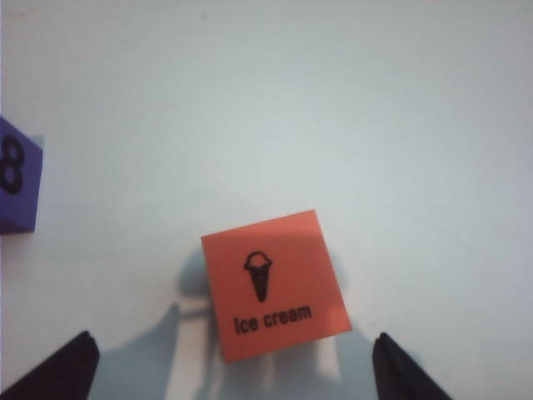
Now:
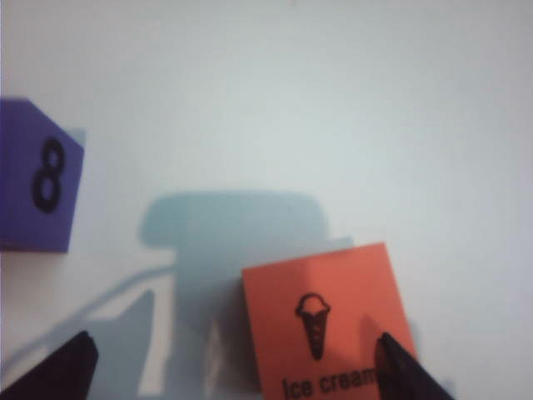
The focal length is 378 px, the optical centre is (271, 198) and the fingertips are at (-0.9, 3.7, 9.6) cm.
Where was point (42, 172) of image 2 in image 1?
[4, 162]
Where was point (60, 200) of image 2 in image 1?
[23, 186]
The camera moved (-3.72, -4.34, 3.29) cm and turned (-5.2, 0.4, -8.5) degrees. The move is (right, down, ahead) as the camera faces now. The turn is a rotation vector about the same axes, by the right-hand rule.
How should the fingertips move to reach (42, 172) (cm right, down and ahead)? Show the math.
In image 1: (4, 162)
Lens distortion: small
Without the rotation = (4, 162) rotated by (5.2, -0.4, 8.5) degrees = (6, 86)
Disparity in y = 86 - 172 = -86 px
Pixels from centre = 86 - 198 = -112 px
Depth = (focal length · move down - pixels from centre · move ahead) / disparity = (378 · (-4.34) - (-112) · 3.29) / (-86) = (-1640.52 - (-368.48)) / (-86) = -1272.04 / (-86) = 14.8 cm
Right of the camera = (x - centre x) · depth / focal length = (42 - 271) · 14.8 / 378 = -9.0 cm
Down from the camera = (y - centre y) · depth / focal length = (172 - 198) · 14.8 / 378 = -1.0 cm
Offset = (right, down, depth) - fingertips = (-9.0, -1.0, 14.8) - (-0.9, 3.7, 9.6) = (-8.1, -4.7, 5.2) cm
Would closing now pinch that exact spot? no
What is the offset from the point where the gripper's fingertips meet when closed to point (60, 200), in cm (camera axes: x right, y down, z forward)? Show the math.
In image 1: (23, 186)
Lens distortion: small
Without the rotation = (23, 186) rotated by (5.2, -0.4, 8.5) degrees = (23, 114)
Disparity in y = 114 - 200 = -86 px
Pixels from centre = 114 - 198 = -84 px
Depth = (focal length · move down - pixels from centre · move ahead) / disparity = (378 · (-4.34) - (-84) · 3.29) / (-86) = (-1640.52 - (-276.36)) / (-86) = -1364.16 / (-86) = 15.9 cm
Right of the camera = (x - centre x) · depth / focal length = (60 - 271) · 15.9 / 378 = -8.9 cm
Down from the camera = (y - centre y) · depth / focal length = (200 - 198) · 15.9 / 378 = 0.1 cm
Offset = (right, down, depth) - fingertips = (-8.9, 0.1, 15.9) - (-0.9, 3.7, 9.6) = (-8.0, -3.6, 6.3) cm
Would closing now pinch that exact spot? no
